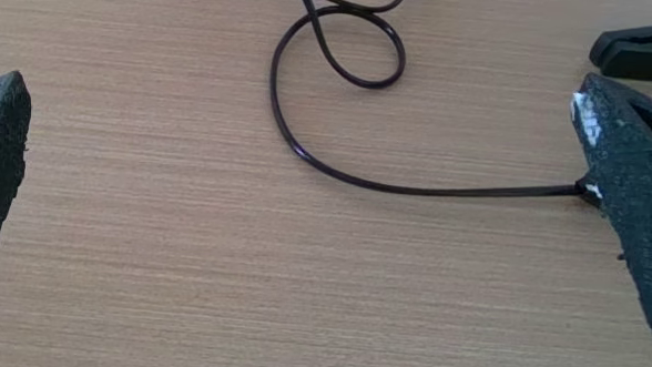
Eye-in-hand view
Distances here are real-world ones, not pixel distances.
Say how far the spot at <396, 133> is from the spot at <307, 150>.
About 4.8 cm.

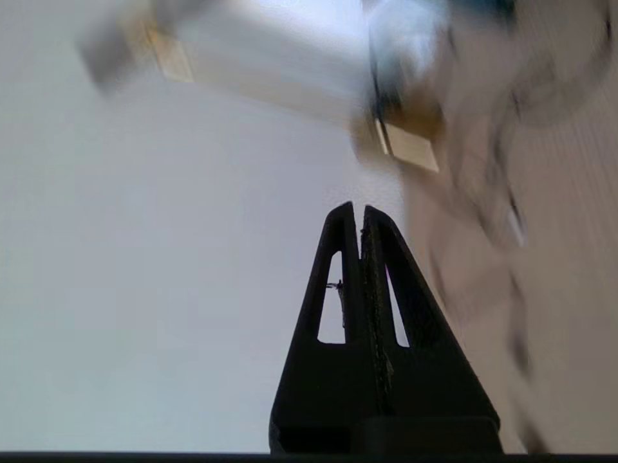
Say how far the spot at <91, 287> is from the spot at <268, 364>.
About 21.7 cm.

